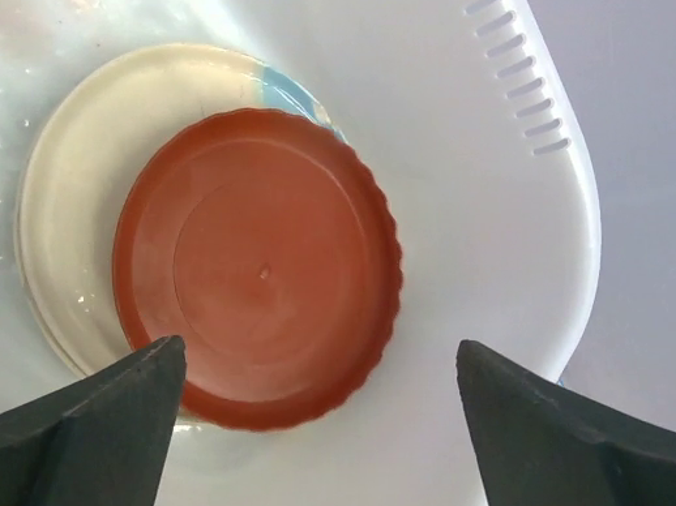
1. What's the along-axis gap between the gripper tips and the red round plate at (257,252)?
112 mm.
2. How far must the arm move sideways so the gripper is aligned with the red round plate?
35 mm left.
3. Please report the left/right offset of the translucent white plastic bin at (362,501) from the gripper.
21 mm right.
